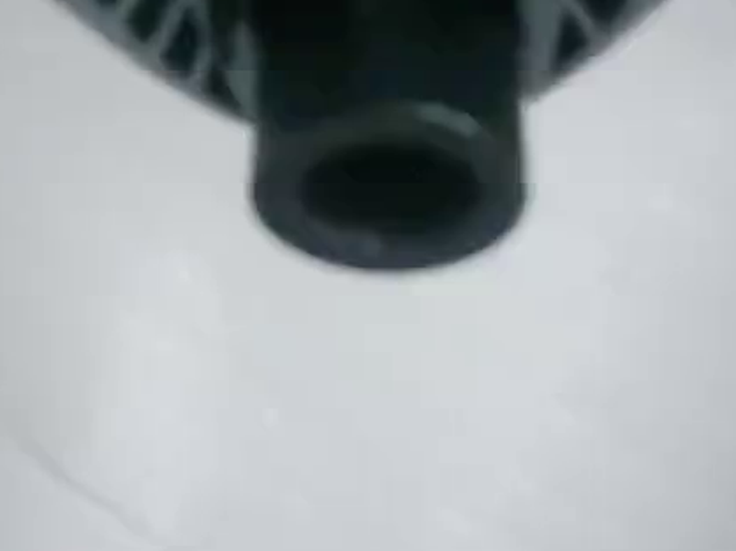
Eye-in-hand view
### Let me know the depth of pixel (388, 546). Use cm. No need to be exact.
Approx. 29 cm

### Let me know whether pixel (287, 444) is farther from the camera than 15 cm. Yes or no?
Yes

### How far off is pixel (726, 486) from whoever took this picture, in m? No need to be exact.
Approx. 0.29 m

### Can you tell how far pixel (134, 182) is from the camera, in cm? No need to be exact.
Approx. 29 cm

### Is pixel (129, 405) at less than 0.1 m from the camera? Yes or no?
No

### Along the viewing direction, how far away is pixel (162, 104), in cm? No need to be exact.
Approx. 29 cm

